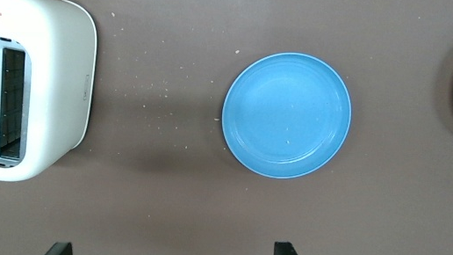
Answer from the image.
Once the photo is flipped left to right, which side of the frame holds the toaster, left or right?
Right
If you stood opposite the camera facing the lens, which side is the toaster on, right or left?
Right
